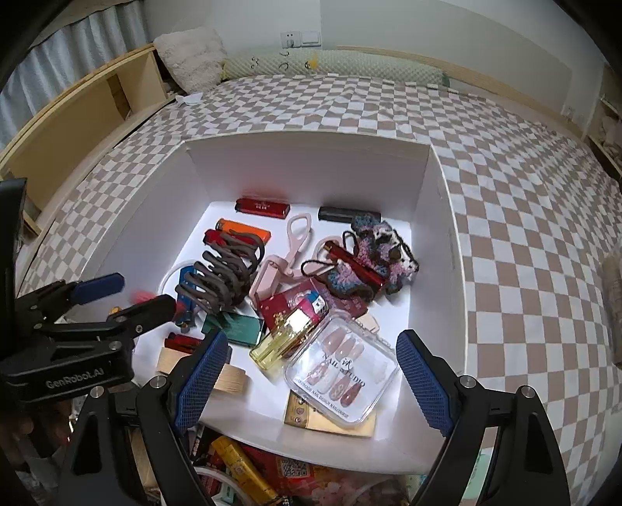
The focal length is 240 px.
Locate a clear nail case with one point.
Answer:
(342, 374)

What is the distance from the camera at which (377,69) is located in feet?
2.045

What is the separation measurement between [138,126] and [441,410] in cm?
101.5

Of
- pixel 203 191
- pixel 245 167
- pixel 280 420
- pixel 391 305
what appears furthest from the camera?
pixel 203 191

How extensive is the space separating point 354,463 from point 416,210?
10.39 inches

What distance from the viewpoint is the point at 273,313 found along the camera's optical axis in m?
0.216

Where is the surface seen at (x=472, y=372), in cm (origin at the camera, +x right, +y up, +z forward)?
(16.0, -10.6, 18.6)

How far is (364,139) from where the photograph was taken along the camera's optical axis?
0.215 metres

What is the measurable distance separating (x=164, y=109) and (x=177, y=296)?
831mm

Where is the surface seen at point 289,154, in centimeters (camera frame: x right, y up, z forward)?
(-2.8, 12.9, 25.2)

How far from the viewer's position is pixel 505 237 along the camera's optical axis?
0.268m

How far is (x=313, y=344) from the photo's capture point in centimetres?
18.1

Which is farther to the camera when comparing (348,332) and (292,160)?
(292,160)

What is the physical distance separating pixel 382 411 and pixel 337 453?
101 millimetres

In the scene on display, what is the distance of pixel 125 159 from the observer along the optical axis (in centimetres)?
46.4

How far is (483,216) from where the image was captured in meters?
0.290

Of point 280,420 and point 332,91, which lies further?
point 332,91

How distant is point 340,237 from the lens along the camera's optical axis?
0.903 feet
